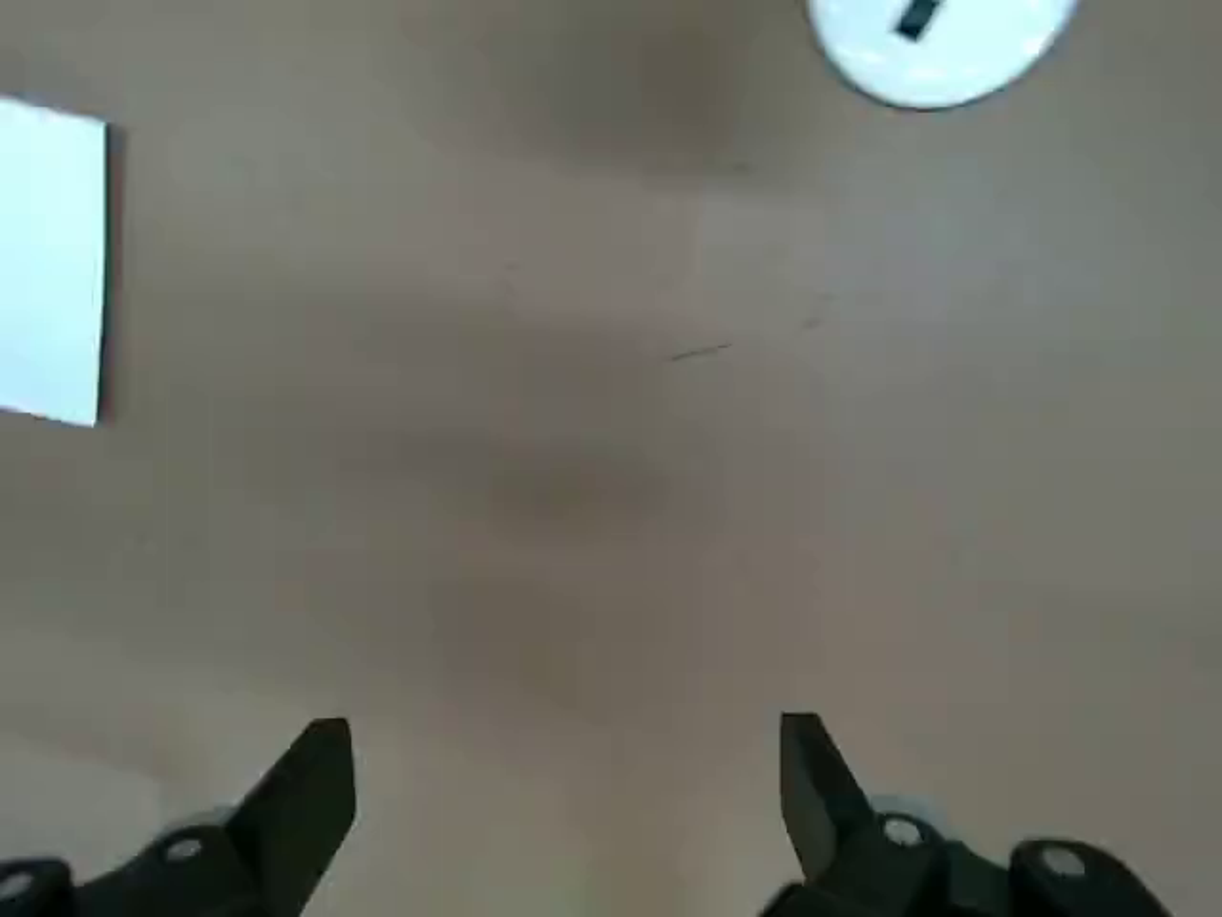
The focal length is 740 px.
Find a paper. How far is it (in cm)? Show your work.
Location: (52, 258)
Edge pixels: (53, 111), (53, 417)
Size in pixels = 417 - 111 = 306 px
True size ~ 21.5 cm
Distance = focal length * true size / size in pixels = 740 * 21.5 / 306 = 52.0 cm
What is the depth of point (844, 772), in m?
0.11
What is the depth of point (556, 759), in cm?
54.9
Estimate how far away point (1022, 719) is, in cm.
48.7
